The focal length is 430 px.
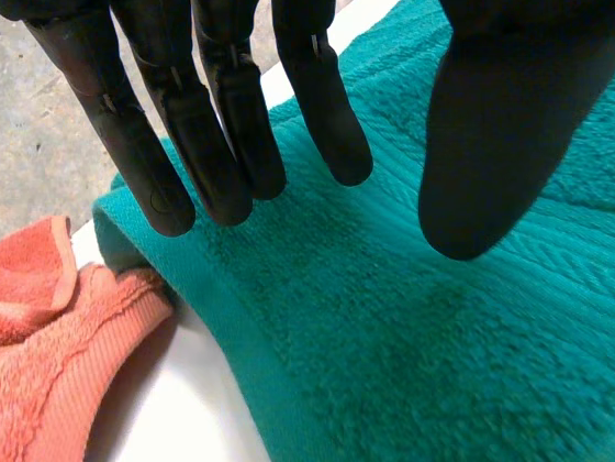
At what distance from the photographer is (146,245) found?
0.16m

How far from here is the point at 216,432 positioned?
130 millimetres

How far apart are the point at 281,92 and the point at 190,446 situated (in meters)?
0.38

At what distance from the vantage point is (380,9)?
0.50 metres

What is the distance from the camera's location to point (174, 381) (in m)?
0.16

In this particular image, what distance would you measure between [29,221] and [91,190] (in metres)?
0.08

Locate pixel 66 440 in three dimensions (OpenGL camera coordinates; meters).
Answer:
(-0.074, -0.064, -0.128)

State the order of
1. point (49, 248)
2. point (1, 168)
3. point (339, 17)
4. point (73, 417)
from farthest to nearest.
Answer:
point (339, 17), point (1, 168), point (49, 248), point (73, 417)

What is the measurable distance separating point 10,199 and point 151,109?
7.72 inches

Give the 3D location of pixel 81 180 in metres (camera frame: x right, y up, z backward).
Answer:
(-0.274, 0.061, -0.511)

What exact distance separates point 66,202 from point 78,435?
0.45 m

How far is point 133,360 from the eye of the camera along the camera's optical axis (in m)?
0.18

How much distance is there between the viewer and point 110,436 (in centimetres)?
14.9

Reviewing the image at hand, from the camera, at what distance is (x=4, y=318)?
0.20 meters

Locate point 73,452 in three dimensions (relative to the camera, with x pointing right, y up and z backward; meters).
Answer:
(-0.072, -0.068, -0.127)

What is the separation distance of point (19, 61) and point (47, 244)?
1.014 feet

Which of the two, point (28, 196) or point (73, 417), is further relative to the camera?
point (28, 196)

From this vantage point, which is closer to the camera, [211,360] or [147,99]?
[211,360]

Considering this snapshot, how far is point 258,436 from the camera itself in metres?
0.12

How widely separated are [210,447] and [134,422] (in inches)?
1.56

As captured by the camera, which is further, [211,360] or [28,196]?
[28,196]

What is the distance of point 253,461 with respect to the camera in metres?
0.12

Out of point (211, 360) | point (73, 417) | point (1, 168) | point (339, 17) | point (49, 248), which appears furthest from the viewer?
point (339, 17)
